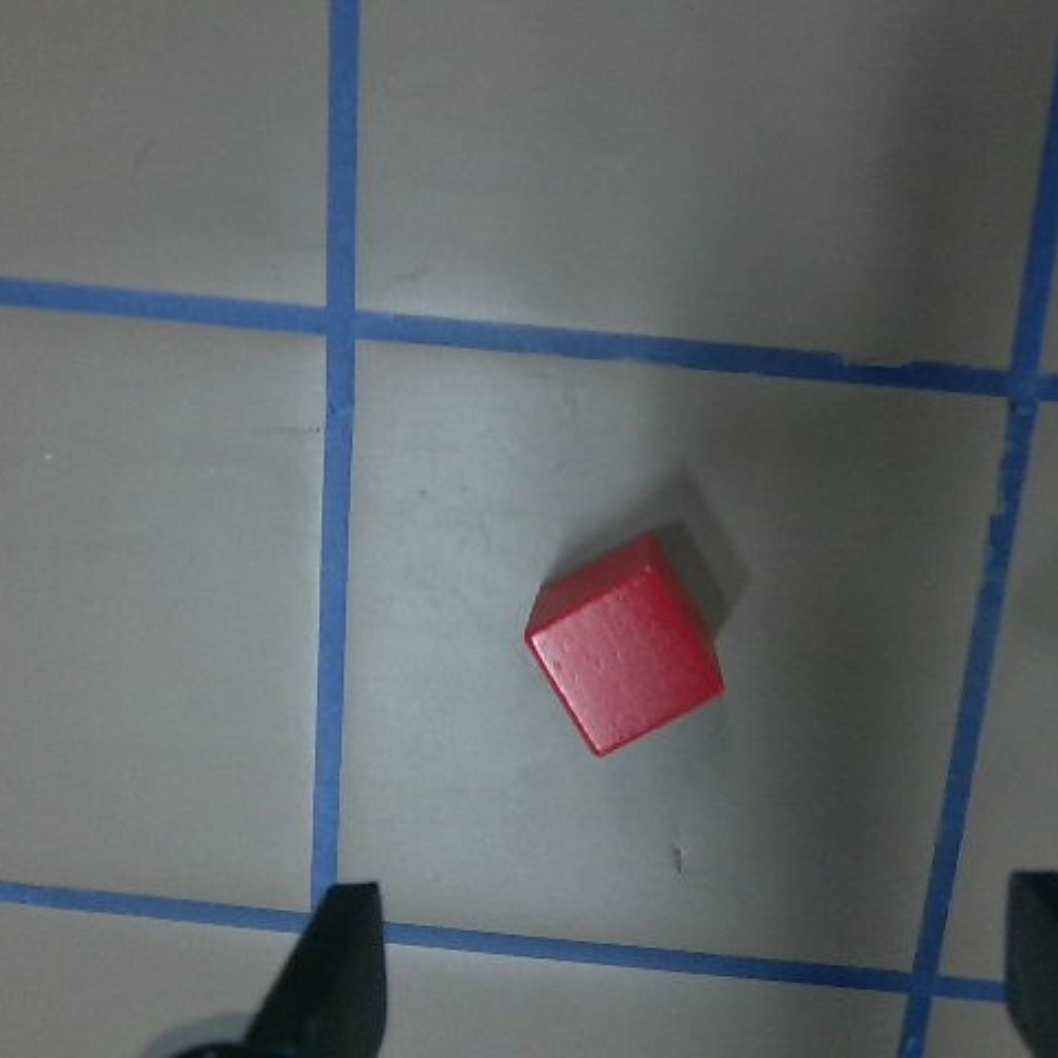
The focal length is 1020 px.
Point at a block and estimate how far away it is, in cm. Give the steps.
Pixel: (618, 638)
Opposite edges: (582, 567), (663, 723)
Size in pixels = √((663 - 582)² + (723 - 567)²) = 176 px
Physical size ≈ 5.7 cm
Distance = focal length · physical size / size in pixels = 1020 · 5.7 / 176 = 33.0 cm
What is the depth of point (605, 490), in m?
0.340
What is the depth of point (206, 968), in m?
0.384
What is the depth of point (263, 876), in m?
0.375
